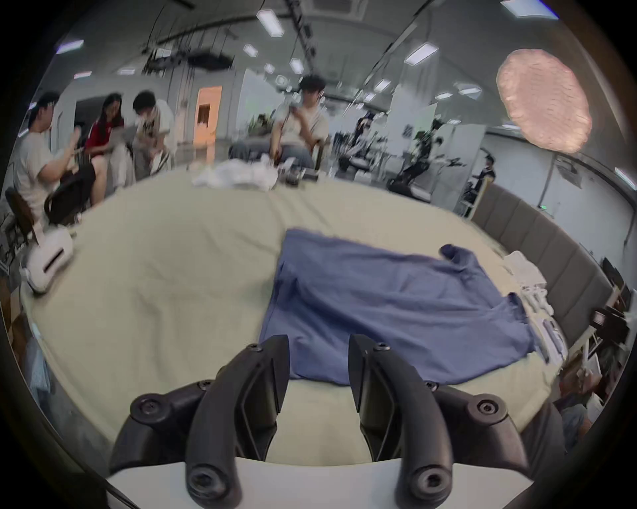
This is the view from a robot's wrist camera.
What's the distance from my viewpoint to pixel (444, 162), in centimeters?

211.0

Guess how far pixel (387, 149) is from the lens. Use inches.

137.9

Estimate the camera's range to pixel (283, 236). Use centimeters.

39.5

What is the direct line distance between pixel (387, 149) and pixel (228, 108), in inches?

222.0

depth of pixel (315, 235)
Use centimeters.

41.3

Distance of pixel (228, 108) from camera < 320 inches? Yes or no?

Yes.

